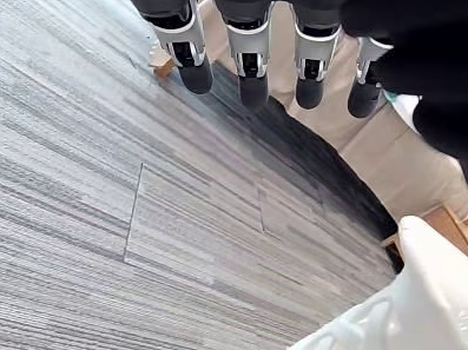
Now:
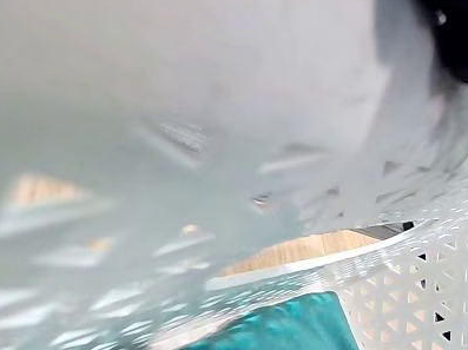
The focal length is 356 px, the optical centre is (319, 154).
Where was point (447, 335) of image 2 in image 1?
out of view
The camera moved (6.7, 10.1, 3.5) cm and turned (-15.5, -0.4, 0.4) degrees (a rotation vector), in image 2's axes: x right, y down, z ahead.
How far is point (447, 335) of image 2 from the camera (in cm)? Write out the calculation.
Match in image 1: out of view, so can't triangulate
Depth by eye ≈ 20.0 cm
